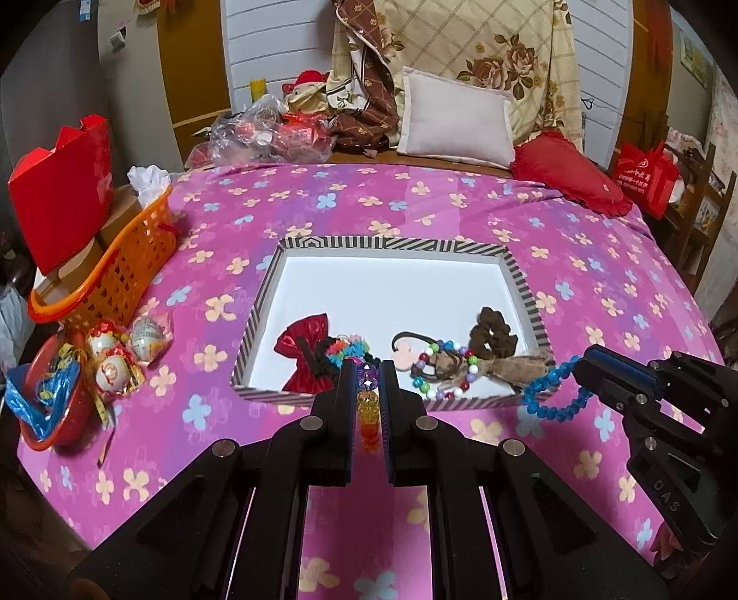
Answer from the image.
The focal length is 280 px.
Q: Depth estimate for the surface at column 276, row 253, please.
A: 364 mm.
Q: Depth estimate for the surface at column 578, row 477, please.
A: 191 mm.
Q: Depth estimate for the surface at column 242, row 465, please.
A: 66 mm.
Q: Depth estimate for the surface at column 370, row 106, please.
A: 760 mm.
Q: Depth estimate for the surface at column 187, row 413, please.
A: 248 mm.
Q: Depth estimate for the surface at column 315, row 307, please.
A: 345 mm.
